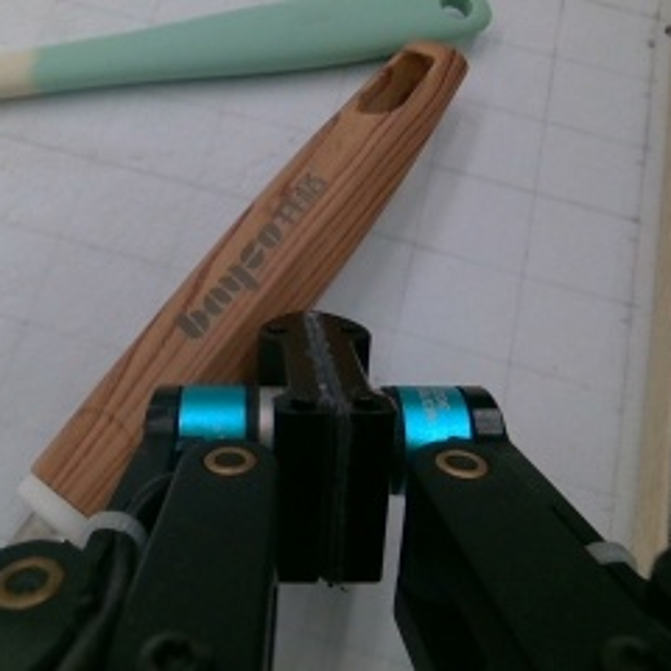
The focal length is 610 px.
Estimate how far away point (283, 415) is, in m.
0.07
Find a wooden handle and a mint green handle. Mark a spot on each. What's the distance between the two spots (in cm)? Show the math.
Wooden handle: pixel (264, 275), depth ≈ 9.7 cm
Mint green handle: pixel (286, 34), depth ≈ 13.5 cm
Offset in the image plane ≈ 5.8 cm
Depth offset = 13.5 - 9.7 = 3.8 cm
Straight-line distance = √(offset in the image plane² + depth offset²) = √(5.8² + 3.8²) = 6.9 cm
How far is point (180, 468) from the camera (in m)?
0.07
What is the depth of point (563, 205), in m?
0.13
